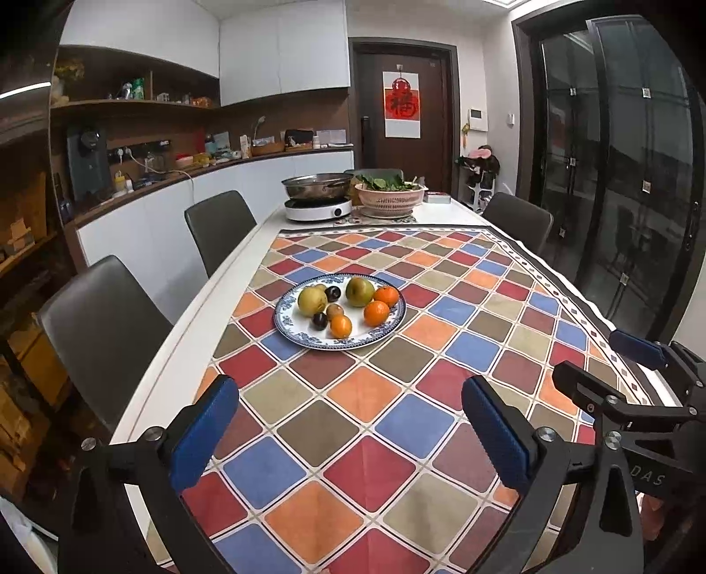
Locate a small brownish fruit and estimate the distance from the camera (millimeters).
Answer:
(335, 310), 420 millimeters

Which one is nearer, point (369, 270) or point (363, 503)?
point (363, 503)

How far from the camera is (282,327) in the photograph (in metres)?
0.407

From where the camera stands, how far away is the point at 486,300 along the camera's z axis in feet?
1.527

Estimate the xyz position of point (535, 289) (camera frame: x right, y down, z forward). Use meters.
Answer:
(0.405, -0.024, 0.494)

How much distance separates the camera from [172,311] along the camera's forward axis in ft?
3.449

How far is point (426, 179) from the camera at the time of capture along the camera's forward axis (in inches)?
92.18

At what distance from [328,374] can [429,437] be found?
15.2 centimetres

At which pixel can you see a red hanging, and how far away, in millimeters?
[400,103], 1954 millimeters

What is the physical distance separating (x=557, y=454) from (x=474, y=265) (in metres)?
0.600

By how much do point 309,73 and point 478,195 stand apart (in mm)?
1662

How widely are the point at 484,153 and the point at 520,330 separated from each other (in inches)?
84.55

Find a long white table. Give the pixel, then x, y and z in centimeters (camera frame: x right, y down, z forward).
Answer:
(185, 353), at (-26.9, 8.7, 37.9)

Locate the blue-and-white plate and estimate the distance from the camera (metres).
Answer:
(397,318), 0.414 metres

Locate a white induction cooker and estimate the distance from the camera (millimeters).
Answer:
(318, 208), 858 millimeters

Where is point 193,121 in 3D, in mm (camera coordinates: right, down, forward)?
(-1289, -1467, 1594)

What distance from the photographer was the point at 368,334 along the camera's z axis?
15.42 inches

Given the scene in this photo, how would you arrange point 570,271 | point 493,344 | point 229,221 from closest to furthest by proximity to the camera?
1. point 493,344
2. point 229,221
3. point 570,271

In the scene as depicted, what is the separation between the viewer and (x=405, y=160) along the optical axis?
224.9 centimetres

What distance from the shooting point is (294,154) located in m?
1.802

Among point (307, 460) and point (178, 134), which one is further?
point (178, 134)

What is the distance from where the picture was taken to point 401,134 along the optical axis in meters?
2.117

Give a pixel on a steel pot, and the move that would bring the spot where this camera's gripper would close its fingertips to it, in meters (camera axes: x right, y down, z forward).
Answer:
[318,184], offset (-0.103, -0.407, 0.687)
